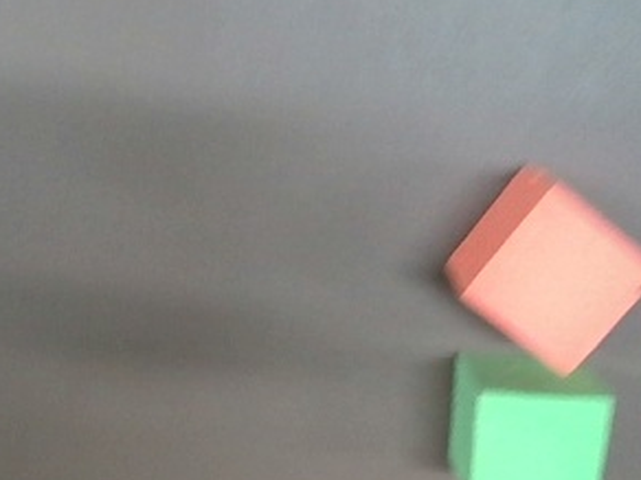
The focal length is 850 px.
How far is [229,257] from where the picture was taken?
0.42 meters

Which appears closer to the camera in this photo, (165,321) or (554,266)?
(554,266)

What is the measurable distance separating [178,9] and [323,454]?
22.9cm

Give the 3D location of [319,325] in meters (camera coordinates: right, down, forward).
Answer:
(-0.001, 0.043, 0.424)

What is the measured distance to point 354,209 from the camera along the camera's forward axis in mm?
412

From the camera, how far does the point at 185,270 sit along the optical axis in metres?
0.42

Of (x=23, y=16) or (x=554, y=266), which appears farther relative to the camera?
(x=23, y=16)

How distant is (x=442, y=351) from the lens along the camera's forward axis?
424 mm

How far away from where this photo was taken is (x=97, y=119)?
407mm

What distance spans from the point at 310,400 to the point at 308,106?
146 millimetres

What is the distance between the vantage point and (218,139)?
407 mm

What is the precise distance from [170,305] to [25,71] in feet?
0.42

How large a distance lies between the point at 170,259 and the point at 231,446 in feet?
0.34

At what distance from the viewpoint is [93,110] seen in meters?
0.41

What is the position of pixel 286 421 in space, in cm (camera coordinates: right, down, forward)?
(-1.8, 9.5, 43.5)

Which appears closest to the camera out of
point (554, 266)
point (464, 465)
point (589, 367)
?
point (554, 266)

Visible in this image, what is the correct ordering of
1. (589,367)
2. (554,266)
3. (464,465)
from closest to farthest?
(554,266), (464,465), (589,367)

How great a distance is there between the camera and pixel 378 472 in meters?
0.44

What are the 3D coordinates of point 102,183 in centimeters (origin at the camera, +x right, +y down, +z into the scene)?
(-10.5, -2.7, 41.3)

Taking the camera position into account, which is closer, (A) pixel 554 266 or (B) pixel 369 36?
(A) pixel 554 266

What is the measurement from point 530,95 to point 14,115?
9.44 inches

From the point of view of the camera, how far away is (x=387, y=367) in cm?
42.7

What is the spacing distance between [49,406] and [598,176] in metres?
0.30
